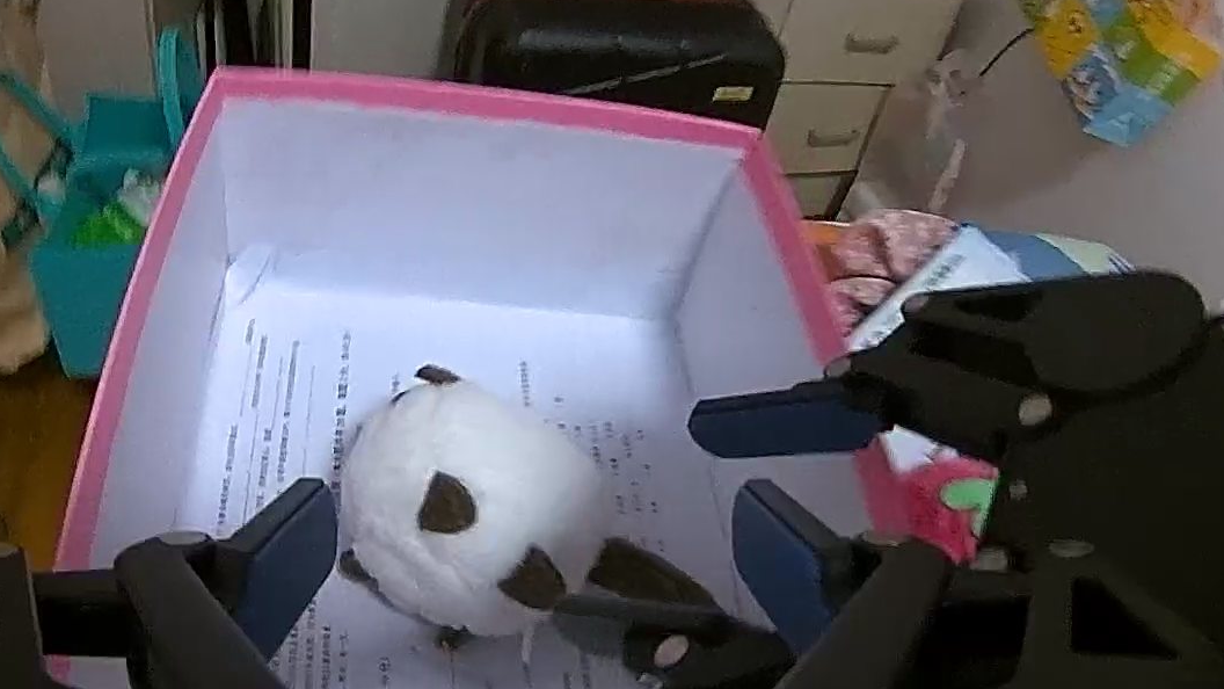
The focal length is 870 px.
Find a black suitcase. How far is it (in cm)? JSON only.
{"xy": [692, 50], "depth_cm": 87.7}
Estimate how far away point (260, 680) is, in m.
0.071
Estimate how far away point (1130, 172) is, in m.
0.934
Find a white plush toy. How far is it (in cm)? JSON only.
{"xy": [473, 510], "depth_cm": 23.5}
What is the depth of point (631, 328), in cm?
38.1
